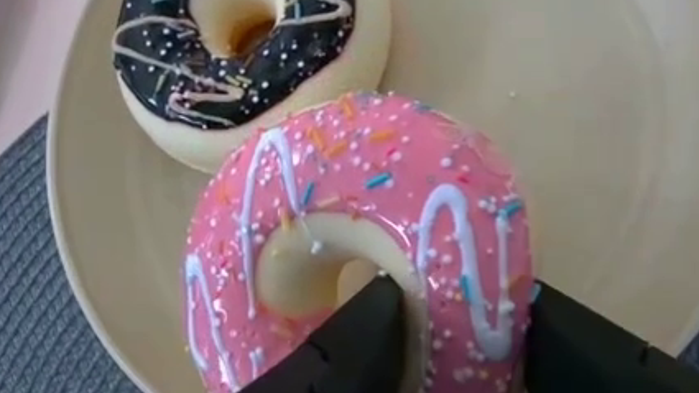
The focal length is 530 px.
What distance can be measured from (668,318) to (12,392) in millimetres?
196

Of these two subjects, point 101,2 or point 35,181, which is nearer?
point 101,2

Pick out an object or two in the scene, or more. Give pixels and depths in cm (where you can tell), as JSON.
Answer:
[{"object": "chocolate-brown frosted donut", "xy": [240, 22], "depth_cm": 16.2}, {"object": "round beige plate", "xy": [643, 122], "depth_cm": 13.6}, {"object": "larger toy ring donut", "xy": [365, 252]}]

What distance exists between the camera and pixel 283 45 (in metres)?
0.144

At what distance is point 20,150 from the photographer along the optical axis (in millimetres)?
205

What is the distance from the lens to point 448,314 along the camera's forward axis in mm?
86

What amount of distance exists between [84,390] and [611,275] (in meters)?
0.161

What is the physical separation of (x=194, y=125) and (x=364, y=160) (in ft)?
0.226

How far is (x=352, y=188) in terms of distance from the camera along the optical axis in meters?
0.095

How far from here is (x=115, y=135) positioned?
0.173 m

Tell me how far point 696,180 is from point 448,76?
74 millimetres

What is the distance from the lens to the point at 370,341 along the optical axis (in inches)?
2.93

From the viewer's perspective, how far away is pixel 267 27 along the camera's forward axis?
0.164 meters

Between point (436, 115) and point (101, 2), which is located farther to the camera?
point (101, 2)

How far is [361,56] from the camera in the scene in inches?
5.54

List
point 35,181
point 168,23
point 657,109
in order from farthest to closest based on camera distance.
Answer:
point 35,181
point 168,23
point 657,109

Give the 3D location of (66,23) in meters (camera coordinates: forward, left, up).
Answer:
(0.217, 0.106, 0.065)

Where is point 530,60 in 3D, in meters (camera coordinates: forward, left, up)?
(0.151, -0.053, 0.040)
